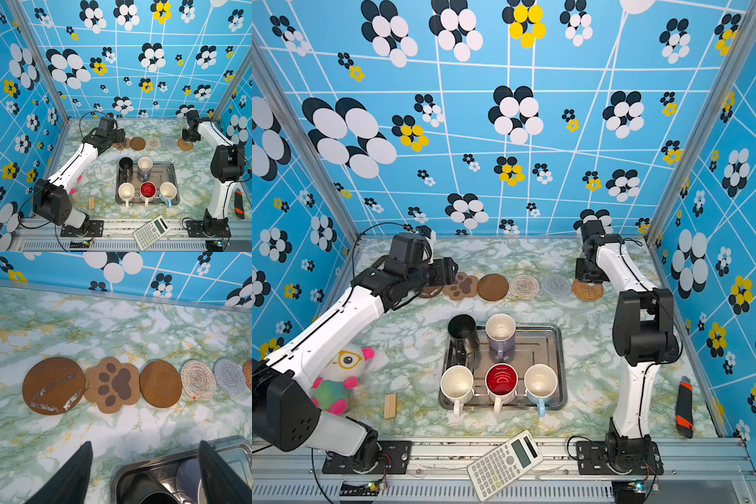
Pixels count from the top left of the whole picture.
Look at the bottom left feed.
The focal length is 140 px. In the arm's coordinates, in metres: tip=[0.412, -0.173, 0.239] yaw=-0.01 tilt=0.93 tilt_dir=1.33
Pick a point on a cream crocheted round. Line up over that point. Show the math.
Cream crocheted round: at (198, 380)
Spot straight below the gripper: (110, 440)
Error right in the picture ≈ 0.221 m
Error up in the picture ≈ 0.135 m
Picture right, in the arm's axes = (cos(yaw), sin(yaw)) = (cos(-0.01), sin(-0.01)) = (1.000, -0.010)
Picture up, in the arm's axes = (-sin(yaw), cos(yaw)) = (0.010, 1.000)
Move = error right × picture right + error up × picture up = 0.221 × (1.000, -0.010) + 0.135 × (0.010, 1.000) = (0.222, 0.133) m
Goal = tip + move = (0.412, -0.173) + (0.222, 0.133) = (0.634, -0.040) m
Length of the move = √(0.222² + 0.133²) = 0.259 m
Lined up to begin with (within 0.02 m)? 0.259 ≥ 0.02, so no
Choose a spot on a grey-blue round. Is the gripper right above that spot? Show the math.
Grey-blue round: at (229, 376)
Spot straight below the gripper: (110, 440)
Error right in the picture ≈ 0.324 m
Error up in the picture ≈ 0.155 m
Picture right, in the arm's axes = (cos(yaw), sin(yaw)) = (cos(-0.01), sin(-0.01)) = (1.000, -0.010)
Picture up, in the arm's axes = (-sin(yaw), cos(yaw)) = (0.010, 1.000)
Move = error right × picture right + error up × picture up = 0.324 × (1.000, -0.010) + 0.155 × (0.010, 1.000) = (0.326, 0.152) m
Goal = tip + move = (0.412, -0.173) + (0.326, 0.152) = (0.738, -0.021) m
Length of the move = √(0.326² + 0.152²) = 0.360 m
Lined up (within 0.02 m)? 0.360 ≥ 0.02, so no
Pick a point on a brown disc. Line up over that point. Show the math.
Brown disc: at (53, 385)
Spot straight below the gripper: (110, 440)
Error right in the picture ≈ -0.123 m
Error up in the picture ≈ 0.096 m
Picture right, in the arm's axes = (cos(yaw), sin(yaw)) = (cos(-0.01), sin(-0.01)) = (1.000, -0.010)
Picture up, in the arm's axes = (-sin(yaw), cos(yaw)) = (0.010, 1.000)
Move = error right × picture right + error up × picture up = -0.123 × (1.000, -0.010) + 0.096 × (0.010, 1.000) = (-0.122, 0.097) m
Goal = tip + move = (0.412, -0.173) + (-0.122, 0.097) = (0.290, -0.076) m
Length of the move = √((-0.122)² + 0.097²) = 0.156 m
Lined up to begin with (within 0.02 m)? 0.156 ≥ 0.02, so no
